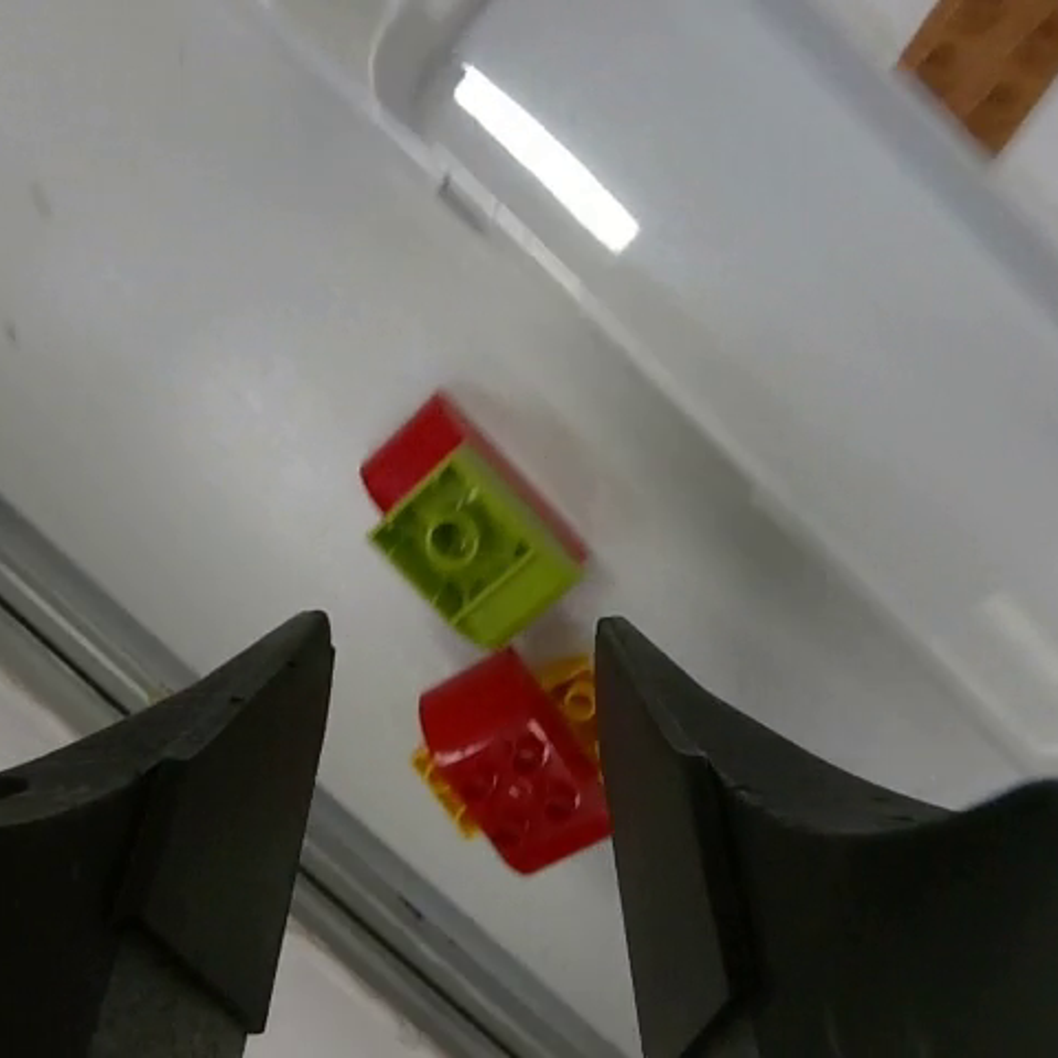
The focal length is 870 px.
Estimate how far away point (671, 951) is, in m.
0.078
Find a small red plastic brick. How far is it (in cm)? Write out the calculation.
Pixel: (501, 743)
Edge pixels: (456, 678), (572, 852)
Span in the image = sqrt((572 - 456)^2 + (852 - 678)^2) = 209 px
Real span: about 5.7 cm
Distance = focal length * real span / span in the image = 870 * 5.7 / 209 = 23.7 cm
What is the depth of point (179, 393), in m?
0.257
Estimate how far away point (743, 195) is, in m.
0.217
